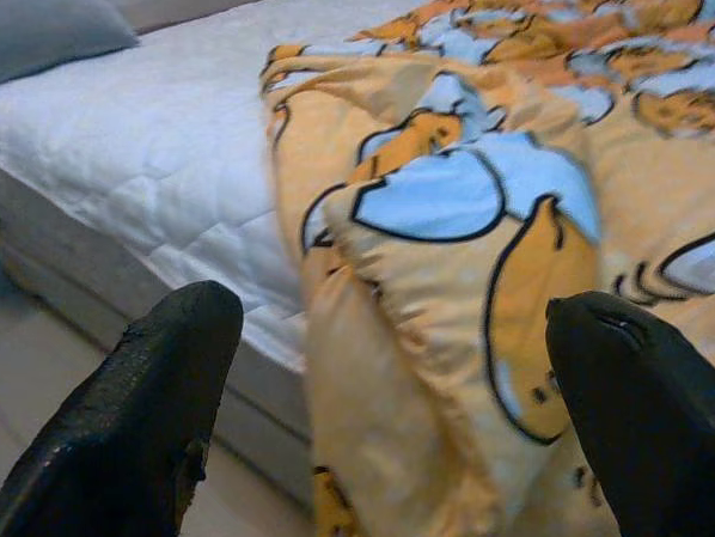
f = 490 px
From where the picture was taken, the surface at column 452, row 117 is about 46 cm away.
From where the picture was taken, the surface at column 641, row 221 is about 38 cm away.
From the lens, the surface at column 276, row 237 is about 49 cm away.
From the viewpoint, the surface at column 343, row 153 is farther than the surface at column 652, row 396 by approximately 41 cm.
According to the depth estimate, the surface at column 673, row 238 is 36 cm from the camera.
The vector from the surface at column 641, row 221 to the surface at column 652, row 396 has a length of 36 cm.
